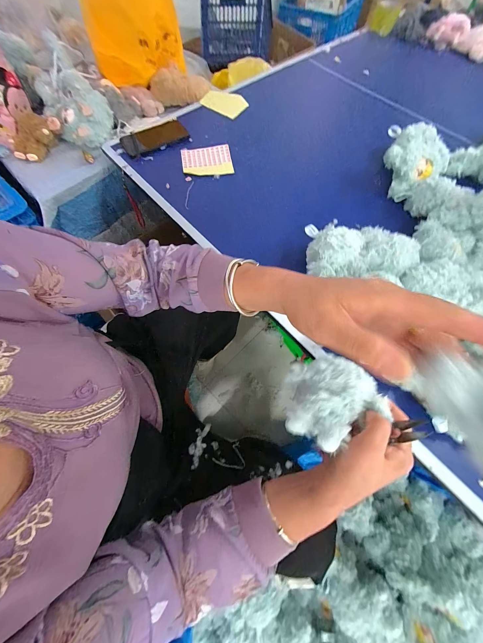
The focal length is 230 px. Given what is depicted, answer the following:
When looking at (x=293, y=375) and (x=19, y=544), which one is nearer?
(x=19, y=544)

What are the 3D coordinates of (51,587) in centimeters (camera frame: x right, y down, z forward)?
(-15.2, 21.3, 18.4)

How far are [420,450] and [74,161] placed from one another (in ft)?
3.024

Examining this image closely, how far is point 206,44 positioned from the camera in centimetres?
109.2

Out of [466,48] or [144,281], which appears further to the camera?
[466,48]

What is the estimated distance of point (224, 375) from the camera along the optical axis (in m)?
0.904

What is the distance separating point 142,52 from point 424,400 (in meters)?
0.985

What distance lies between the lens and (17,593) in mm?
164

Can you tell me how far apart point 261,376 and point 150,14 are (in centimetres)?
102.3

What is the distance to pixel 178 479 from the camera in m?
0.393

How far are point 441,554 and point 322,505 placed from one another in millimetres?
747

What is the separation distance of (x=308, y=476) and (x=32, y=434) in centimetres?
29.2

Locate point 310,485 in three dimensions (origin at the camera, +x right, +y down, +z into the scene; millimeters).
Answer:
(81, 195, 275)

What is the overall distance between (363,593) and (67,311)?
0.789m

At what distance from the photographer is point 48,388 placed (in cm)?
21.6

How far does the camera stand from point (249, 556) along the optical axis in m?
0.263

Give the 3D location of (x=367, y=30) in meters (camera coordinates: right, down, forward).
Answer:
(0.464, -1.081, 0.847)

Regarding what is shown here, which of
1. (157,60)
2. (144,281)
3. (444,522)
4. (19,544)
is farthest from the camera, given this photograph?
(444,522)

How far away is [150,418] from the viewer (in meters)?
0.404

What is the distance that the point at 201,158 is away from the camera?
1.847 feet

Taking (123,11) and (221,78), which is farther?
(221,78)

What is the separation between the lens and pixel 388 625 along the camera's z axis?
18.74 inches

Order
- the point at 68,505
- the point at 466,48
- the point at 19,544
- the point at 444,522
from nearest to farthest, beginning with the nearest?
the point at 19,544 < the point at 68,505 < the point at 444,522 < the point at 466,48
